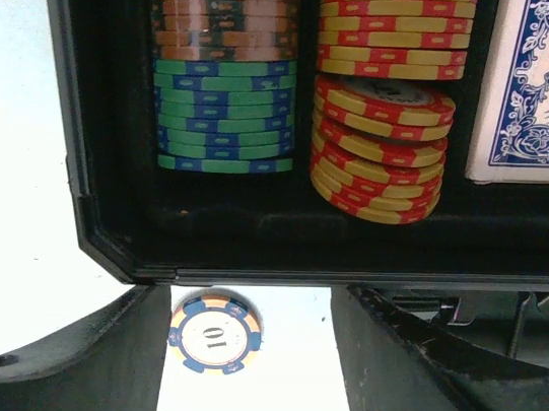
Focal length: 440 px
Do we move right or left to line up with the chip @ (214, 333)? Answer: left
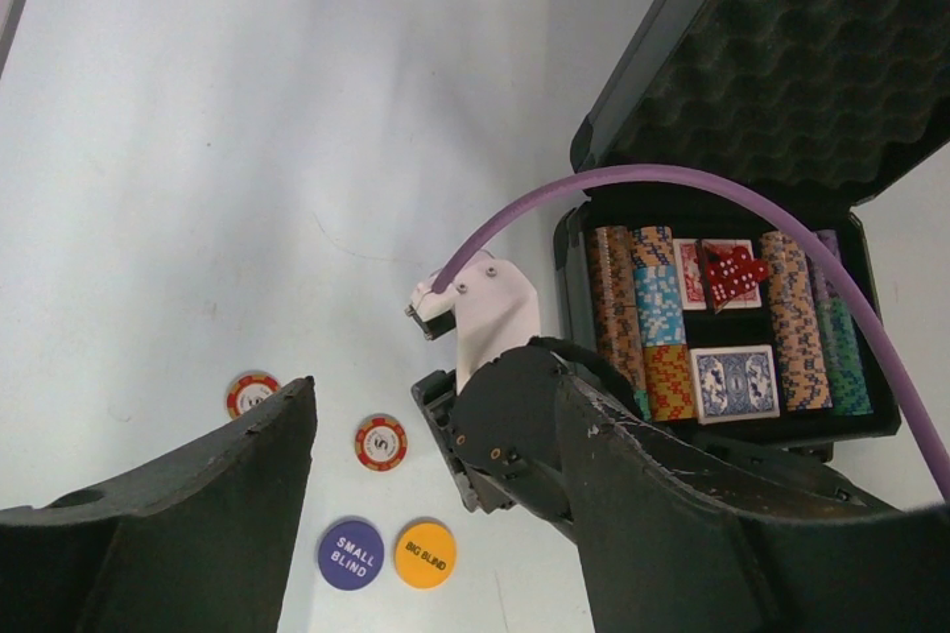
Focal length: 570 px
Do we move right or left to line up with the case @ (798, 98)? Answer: right
